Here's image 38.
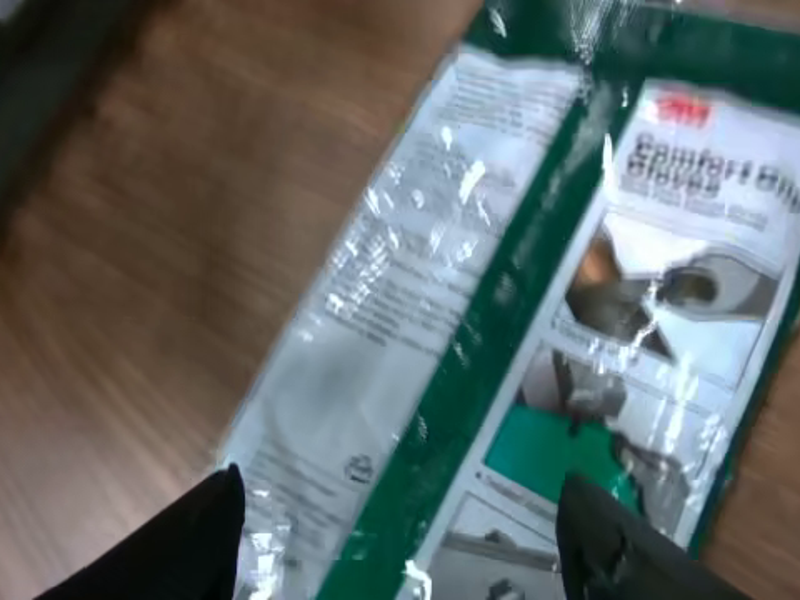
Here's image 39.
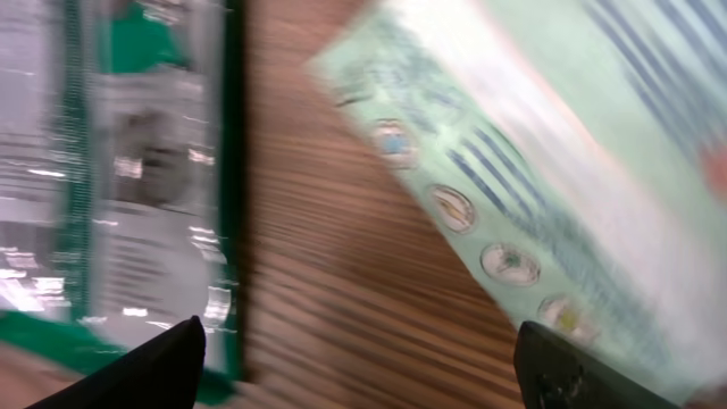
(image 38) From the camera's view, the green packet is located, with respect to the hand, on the right.
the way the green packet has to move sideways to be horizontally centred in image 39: left.
